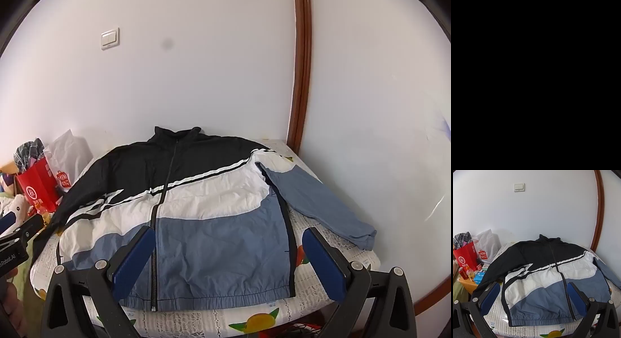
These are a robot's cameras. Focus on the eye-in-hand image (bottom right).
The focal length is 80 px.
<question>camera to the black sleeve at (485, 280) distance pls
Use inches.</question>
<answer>roughly 12.6 inches</answer>
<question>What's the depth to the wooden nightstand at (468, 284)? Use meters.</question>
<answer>roughly 0.471 meters</answer>
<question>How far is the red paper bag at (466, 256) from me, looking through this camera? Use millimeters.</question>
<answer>roughly 504 millimeters</answer>
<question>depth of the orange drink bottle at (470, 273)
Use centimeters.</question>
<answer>roughly 44.0 centimeters</answer>
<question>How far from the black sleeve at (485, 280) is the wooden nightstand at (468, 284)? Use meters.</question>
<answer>roughly 0.411 meters</answer>
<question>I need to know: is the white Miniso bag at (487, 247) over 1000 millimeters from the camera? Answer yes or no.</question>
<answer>no</answer>
